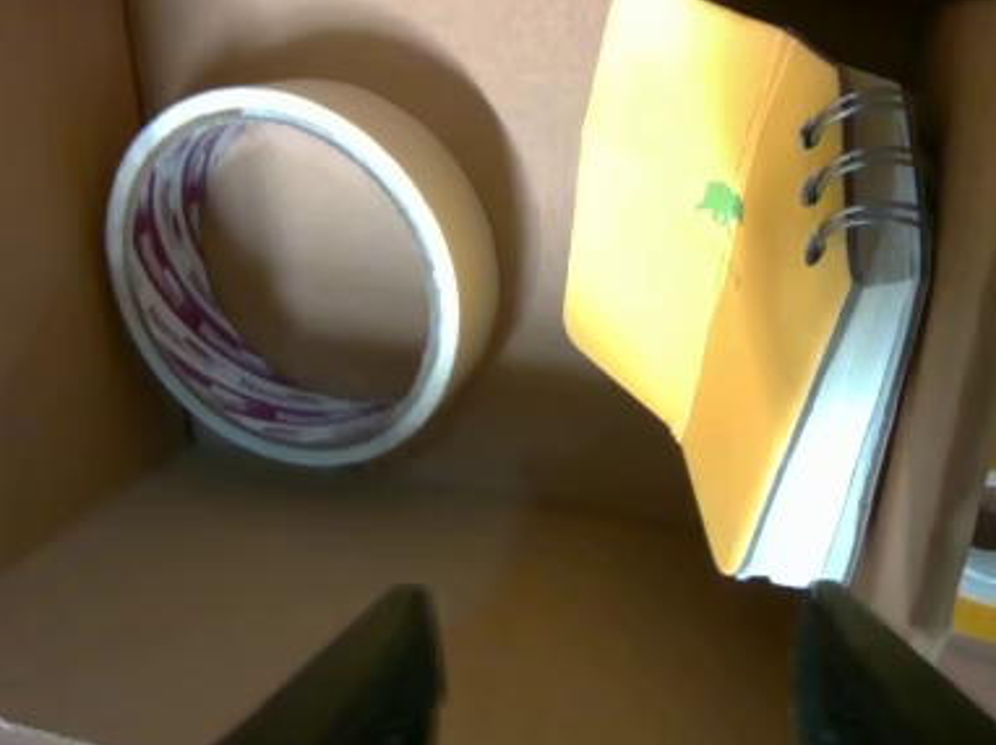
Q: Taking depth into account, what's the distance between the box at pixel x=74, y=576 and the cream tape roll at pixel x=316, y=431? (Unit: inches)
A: Around 2.4 inches, point to point.
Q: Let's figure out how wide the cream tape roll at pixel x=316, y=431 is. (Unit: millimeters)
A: Around 86 millimeters across.
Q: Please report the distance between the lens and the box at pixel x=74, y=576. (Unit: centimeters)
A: Roughly 18.9 centimeters from the viewpoint.
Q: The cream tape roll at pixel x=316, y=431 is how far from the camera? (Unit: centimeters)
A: Maybe 21.2 centimeters.
